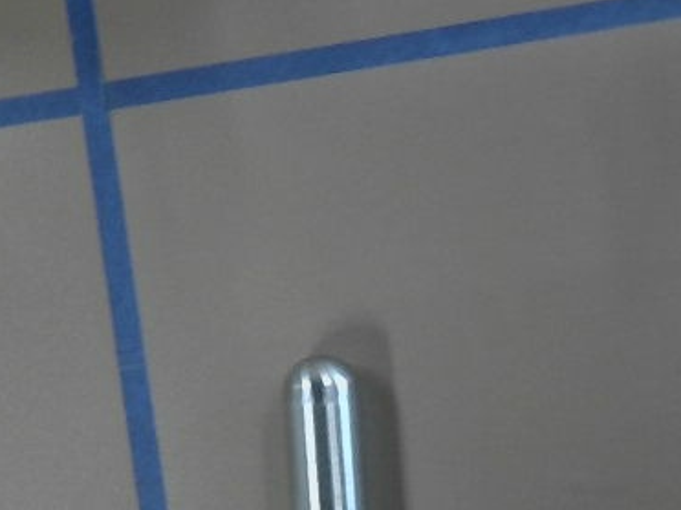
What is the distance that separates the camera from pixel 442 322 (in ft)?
0.907

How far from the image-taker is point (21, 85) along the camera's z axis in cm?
30.0

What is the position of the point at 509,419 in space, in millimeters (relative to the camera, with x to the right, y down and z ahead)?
(55, 54, 273)

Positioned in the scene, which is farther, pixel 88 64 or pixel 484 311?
pixel 88 64

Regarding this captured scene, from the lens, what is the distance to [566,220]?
10.68 inches

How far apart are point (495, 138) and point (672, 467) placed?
12.0cm

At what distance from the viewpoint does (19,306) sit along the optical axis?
0.298m

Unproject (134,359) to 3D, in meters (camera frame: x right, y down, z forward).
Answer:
(-0.069, 0.035, 0.292)

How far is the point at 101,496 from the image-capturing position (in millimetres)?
292

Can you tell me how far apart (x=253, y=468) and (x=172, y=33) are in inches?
5.85

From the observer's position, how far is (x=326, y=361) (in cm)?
26.9

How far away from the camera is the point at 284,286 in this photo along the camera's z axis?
0.285 metres

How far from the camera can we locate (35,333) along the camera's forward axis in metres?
0.297

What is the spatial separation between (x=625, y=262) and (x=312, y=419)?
0.112m

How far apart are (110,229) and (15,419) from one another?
0.241 ft

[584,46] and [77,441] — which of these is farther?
[77,441]

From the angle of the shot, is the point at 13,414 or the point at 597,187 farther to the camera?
the point at 13,414

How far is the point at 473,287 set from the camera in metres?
0.275

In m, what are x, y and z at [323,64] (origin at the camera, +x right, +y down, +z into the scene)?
(-0.006, -0.063, 0.285)

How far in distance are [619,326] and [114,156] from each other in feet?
0.581

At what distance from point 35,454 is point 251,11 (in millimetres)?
167
